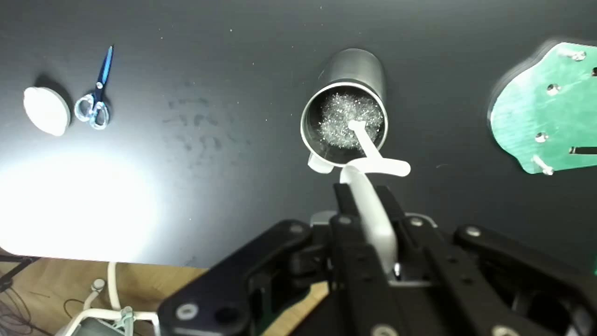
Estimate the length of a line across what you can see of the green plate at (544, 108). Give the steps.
Real size ≈ 18.3 cm
Opposite edges: (542, 47), (542, 172)
Size in the image = 172 - 47 = 125 px
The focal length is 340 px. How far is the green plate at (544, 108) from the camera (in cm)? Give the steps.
Distance from the camera = focal length × real size / size in the image = 340 × 18.3 / 125 = 49.8 cm
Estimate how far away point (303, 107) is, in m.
0.570
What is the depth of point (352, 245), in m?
0.105
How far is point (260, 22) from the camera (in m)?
0.525
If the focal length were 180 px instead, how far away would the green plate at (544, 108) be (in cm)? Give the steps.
Distance from the camera = focal length × real size / size in the image = 180 × 18.3 / 125 = 26.4 cm
